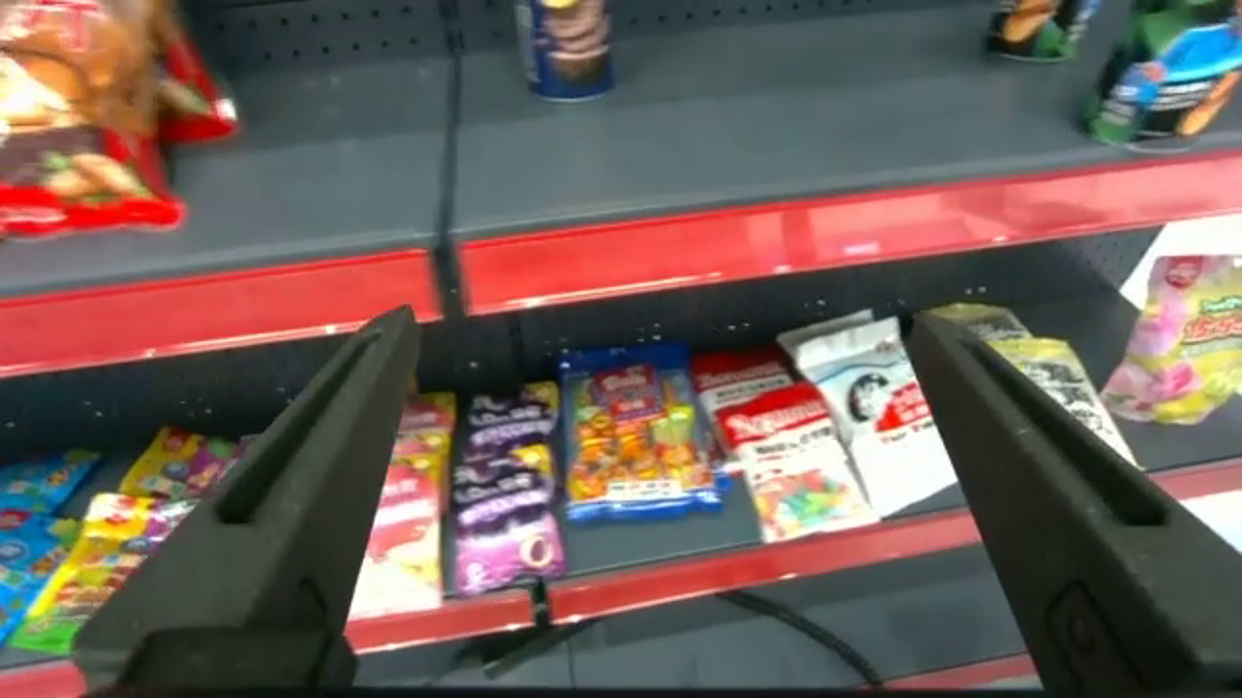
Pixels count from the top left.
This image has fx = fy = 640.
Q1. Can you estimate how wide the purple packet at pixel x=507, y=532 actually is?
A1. Approx. 0.110 m.

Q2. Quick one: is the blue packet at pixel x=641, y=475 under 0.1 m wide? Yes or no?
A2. No.

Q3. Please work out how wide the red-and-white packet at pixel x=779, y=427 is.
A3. Approx. 0.105 m.

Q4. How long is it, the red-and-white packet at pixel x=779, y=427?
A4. Approx. 0.166 m.

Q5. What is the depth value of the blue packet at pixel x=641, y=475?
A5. Approx. 0.669 m.

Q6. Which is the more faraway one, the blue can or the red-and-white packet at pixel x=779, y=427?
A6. The red-and-white packet.

